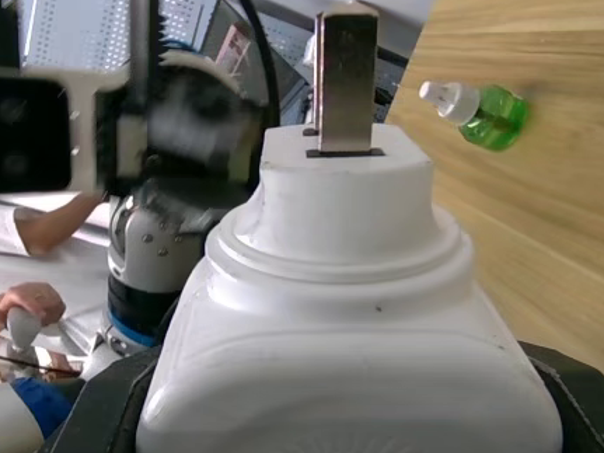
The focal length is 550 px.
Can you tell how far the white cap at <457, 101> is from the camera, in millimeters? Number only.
416
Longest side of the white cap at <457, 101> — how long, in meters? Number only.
0.046
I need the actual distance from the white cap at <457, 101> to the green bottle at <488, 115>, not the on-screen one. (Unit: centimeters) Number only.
2.6
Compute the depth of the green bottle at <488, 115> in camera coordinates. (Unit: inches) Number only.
16.4
